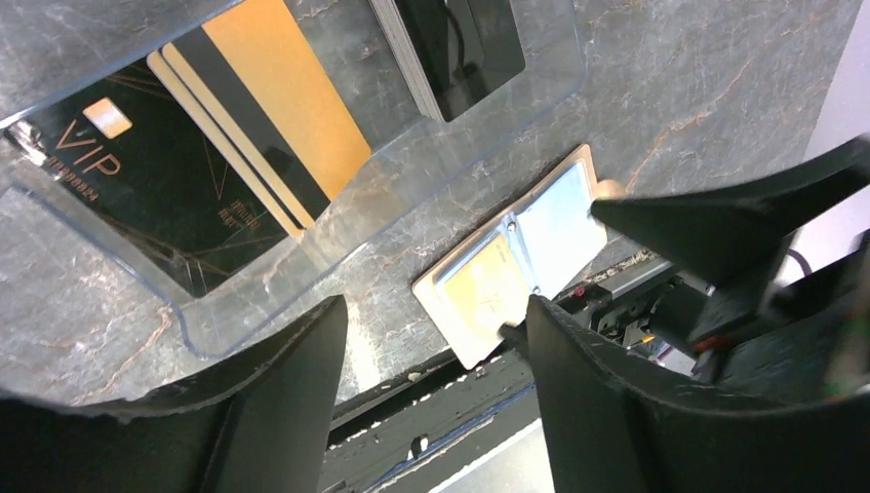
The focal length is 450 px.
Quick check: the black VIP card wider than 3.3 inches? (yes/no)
no

